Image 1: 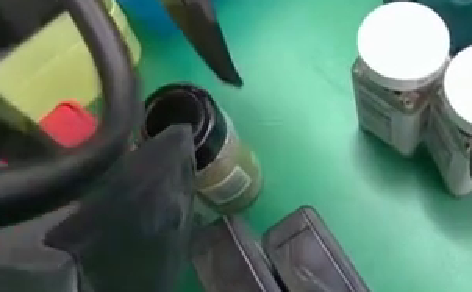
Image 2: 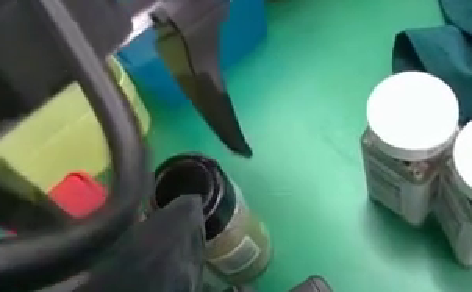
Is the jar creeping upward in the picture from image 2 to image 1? yes
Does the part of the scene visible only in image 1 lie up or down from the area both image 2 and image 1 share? down
